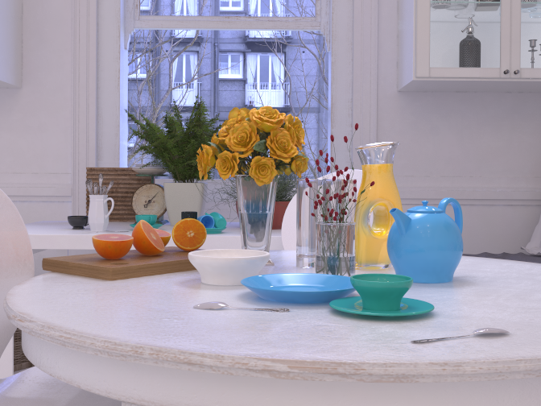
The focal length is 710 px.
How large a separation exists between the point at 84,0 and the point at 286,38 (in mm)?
3533

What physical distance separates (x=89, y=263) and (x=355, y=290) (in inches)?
21.2

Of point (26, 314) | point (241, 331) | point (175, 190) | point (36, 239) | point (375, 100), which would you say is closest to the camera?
point (241, 331)

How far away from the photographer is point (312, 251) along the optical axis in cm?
149

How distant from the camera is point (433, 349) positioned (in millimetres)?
792

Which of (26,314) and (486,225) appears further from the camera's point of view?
(486,225)

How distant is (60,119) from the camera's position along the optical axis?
3.42 m

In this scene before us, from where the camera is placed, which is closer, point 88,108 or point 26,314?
point 26,314

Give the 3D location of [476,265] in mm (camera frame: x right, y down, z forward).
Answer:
(450, 136, 1555)

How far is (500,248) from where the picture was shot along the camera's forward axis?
3.42m

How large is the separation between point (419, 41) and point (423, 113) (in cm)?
49

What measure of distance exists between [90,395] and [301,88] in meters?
5.67

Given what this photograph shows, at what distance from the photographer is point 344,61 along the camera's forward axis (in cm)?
343

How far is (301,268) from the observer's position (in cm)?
148

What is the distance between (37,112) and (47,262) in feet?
7.14

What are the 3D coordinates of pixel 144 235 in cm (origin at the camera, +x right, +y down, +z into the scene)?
(-25, 7, 145)

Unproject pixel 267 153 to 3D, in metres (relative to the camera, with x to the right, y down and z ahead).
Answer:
(-0.01, -0.10, 1.43)

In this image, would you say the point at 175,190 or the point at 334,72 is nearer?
the point at 175,190

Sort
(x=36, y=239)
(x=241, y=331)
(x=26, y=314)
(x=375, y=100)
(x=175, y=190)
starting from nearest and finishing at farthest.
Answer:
1. (x=241, y=331)
2. (x=26, y=314)
3. (x=36, y=239)
4. (x=175, y=190)
5. (x=375, y=100)

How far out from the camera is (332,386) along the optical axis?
0.76 meters

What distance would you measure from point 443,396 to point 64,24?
308 centimetres

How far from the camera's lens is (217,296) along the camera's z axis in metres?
1.13

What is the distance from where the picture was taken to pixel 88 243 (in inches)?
95.2
